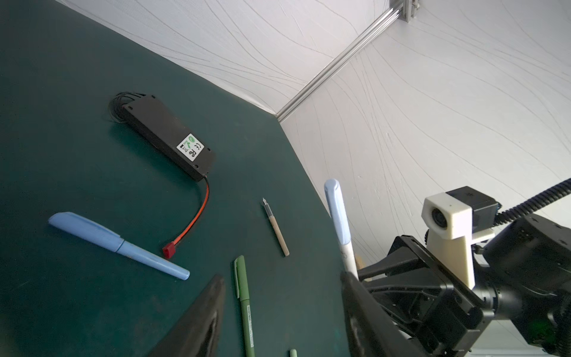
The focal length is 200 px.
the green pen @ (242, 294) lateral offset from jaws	left: 5.2 centimetres
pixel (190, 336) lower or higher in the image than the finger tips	lower
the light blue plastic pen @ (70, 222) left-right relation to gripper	left
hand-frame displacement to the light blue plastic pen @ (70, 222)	left: 19.1 centimetres, then down: 3.3 centimetres, then forward: 8.5 centimetres
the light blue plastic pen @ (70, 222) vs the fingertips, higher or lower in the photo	higher
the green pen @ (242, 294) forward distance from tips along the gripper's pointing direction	11.9 centimetres
